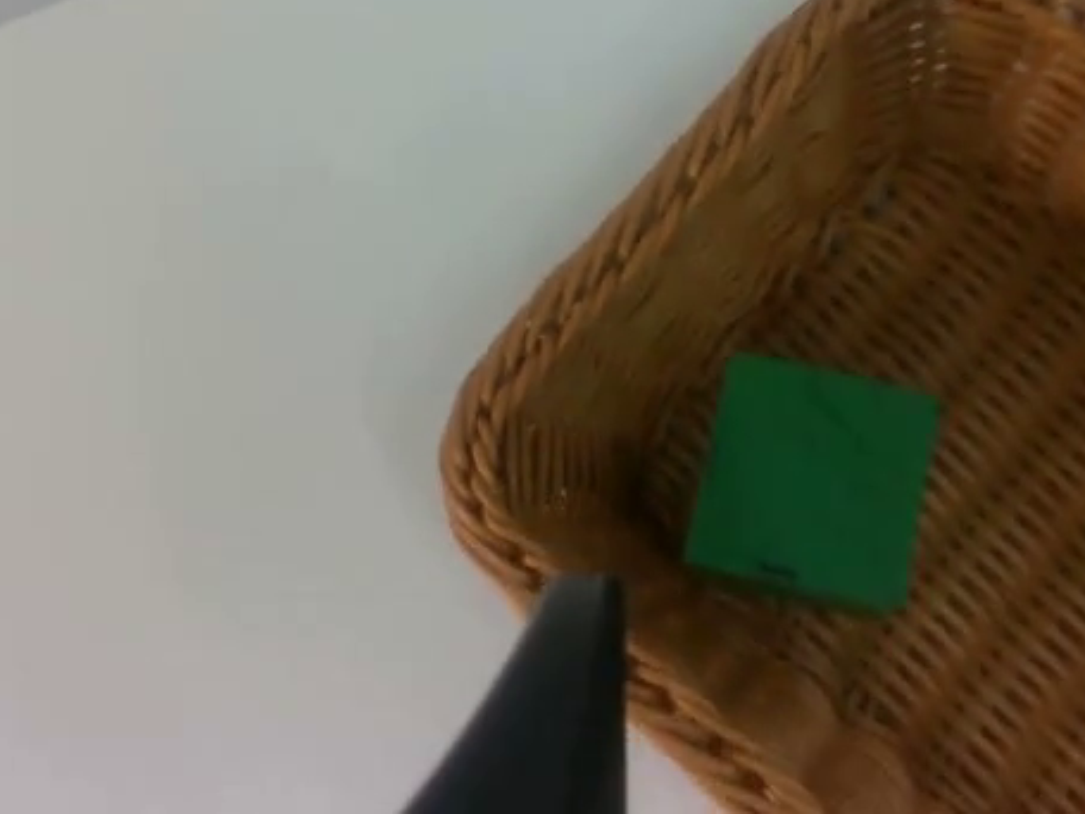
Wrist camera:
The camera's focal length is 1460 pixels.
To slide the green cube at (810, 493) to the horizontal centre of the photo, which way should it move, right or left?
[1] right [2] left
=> [2] left
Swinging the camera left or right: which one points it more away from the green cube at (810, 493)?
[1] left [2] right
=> [1] left
